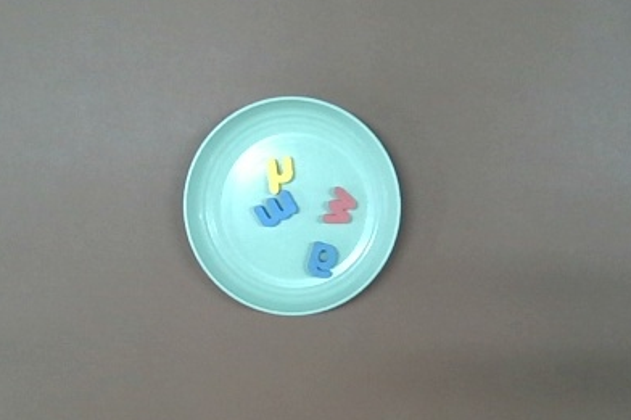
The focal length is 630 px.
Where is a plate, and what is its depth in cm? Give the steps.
Position in the image: (292, 200)
Edge pixels: (292, 97), (292, 314)
Span in pixels = 314 - 97 = 217 px
Physical span ≈ 20.0 cm
Depth = focal length × physical span / span in pixels = 630 × 20.0 / 217 = 58.1 cm
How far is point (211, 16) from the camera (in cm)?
57.1
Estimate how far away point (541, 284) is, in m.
0.60
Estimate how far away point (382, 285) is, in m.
0.61
